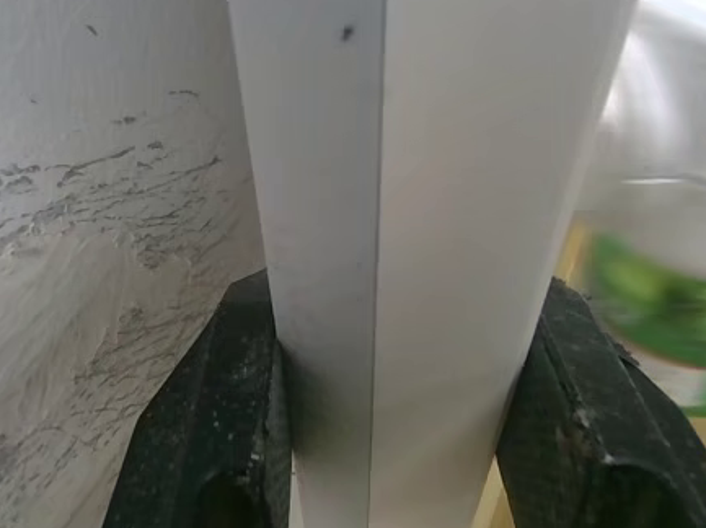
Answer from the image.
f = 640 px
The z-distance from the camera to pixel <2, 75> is 0.06 metres.
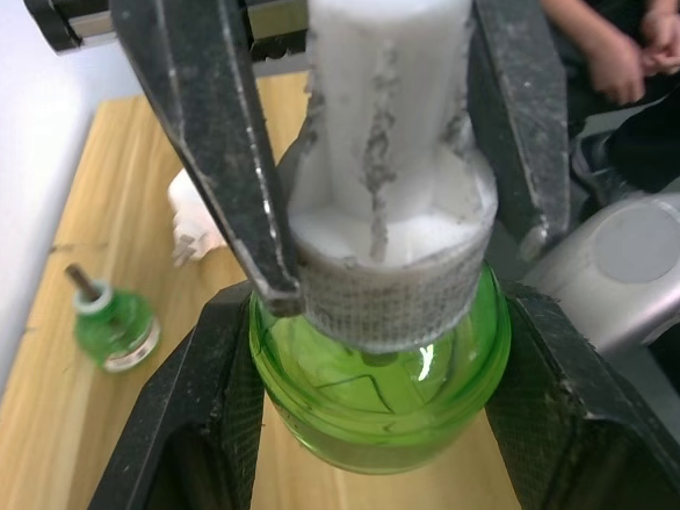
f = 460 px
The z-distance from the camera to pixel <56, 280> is 0.32 metres.
